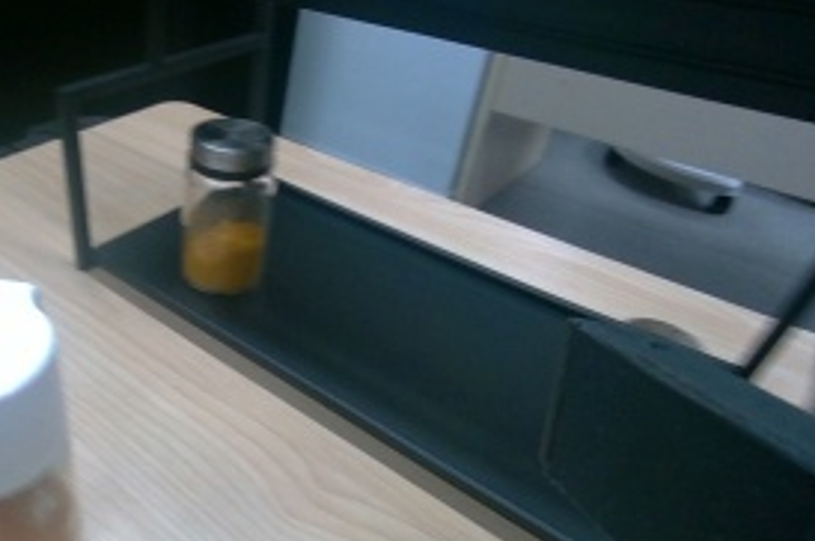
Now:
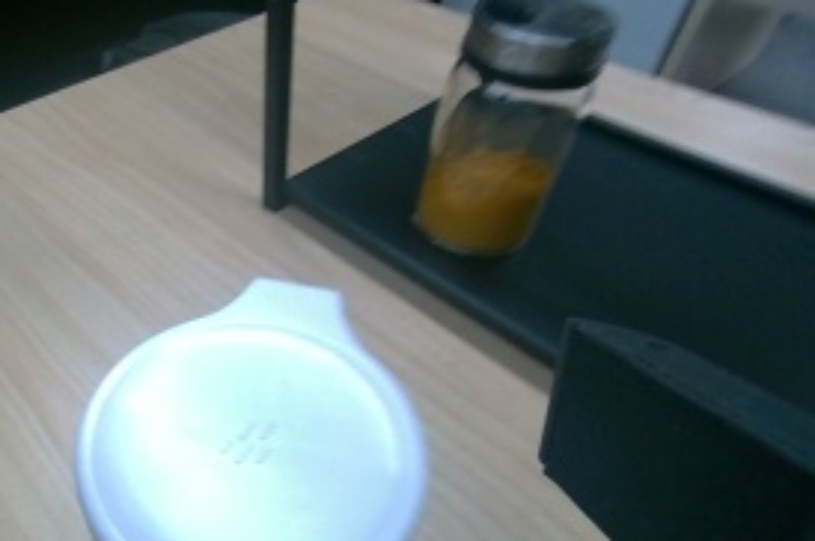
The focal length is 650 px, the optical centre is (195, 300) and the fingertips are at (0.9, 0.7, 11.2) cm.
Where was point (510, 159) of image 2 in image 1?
[230, 226]
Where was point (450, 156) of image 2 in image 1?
[194, 225]
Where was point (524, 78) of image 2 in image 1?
[226, 174]
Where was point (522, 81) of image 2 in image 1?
[224, 176]
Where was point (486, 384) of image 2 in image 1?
[217, 378]
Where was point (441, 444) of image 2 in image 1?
[181, 416]
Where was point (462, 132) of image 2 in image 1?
[198, 209]
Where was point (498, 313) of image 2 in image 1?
[229, 331]
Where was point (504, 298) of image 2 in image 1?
[231, 321]
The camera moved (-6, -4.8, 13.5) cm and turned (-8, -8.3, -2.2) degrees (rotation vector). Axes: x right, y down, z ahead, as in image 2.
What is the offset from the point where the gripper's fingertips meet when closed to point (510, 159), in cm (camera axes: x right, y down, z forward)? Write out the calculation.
Same point in image 1: (230, 226)
Lens distortion: small
Corrected for the turn = (230, 226) rotated by (8, 8.3, 2.2) degrees = (333, 133)
Shift in x = 333 − 510 = -177 px
Pixels from centre = 333 − 195 = 138 px
Depth = (focal length × move right − pixels from centre × move ahead) / shift = (650 × (-6) − 138 × 13.5) / (-177) = (-3900 − 1863) / (-177) = -5763 / (-177) = 32.6 cm
Right of the camera = (x − centre x) × depth / focal length = (510 − 195) × 32.6 / 650 = 15.8 cm
Down from the camera = (y − centre y) × depth / focal length = (159 − 300) × 32.6 / 650 = -7.1 cm
Offset = (right, down, depth) − fingertips = (15.8, -7.1, 32.6) − (0.9, 0.7, 11.2) = (14.9, -7.8, 21.4) cm
Is that point where the fingertips would close? no
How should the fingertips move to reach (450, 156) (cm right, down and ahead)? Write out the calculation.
Same point in image 1: (194, 225)
Lens distortion: small
Corrected for the turn = (194, 225) rotated by (8, 8.3, 2.2) degrees = (295, 131)
Shift in x = 295 − 450 = -155 px
Pixels from centre = 295 − 195 = 100 px
Depth = (focal length × move right − pixels from centre × move ahead) / shift = (650 × (-6) − 100 × 13.5) / (-155) = (-3900 − 1350) / (-155) = -5250 / (-155) = 33.9 cm
Right of the camera = (x − centre x) × depth / focal length = (450 − 195) × 33.9 / 650 = 13.3 cm
Down from the camera = (y − centre y) × depth / focal length = (156 − 300) × 33.9 / 650 = -7.5 cm
Offset = (right, down, depth) − fingertips = (13.3, -7.5, 33.9) − (0.9, 0.7, 11.2) = (12.4, -8.2, 22.7) cm
Is that point where the fingertips would close? no
